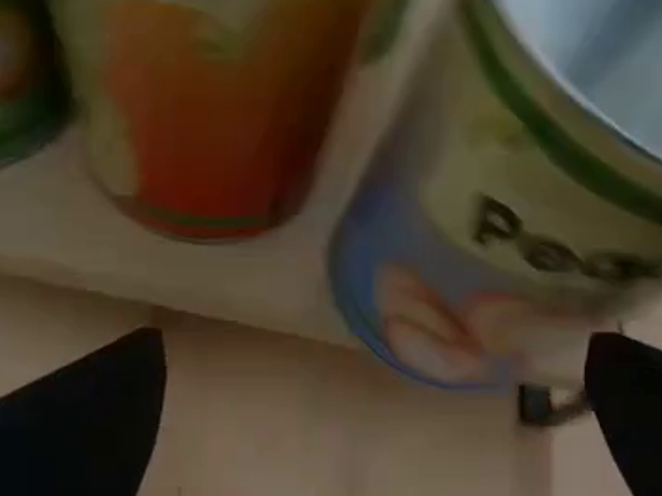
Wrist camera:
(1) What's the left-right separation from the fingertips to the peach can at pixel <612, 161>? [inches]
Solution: 1.0 to the right
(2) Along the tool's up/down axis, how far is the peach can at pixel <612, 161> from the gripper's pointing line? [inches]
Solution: 1.6 up
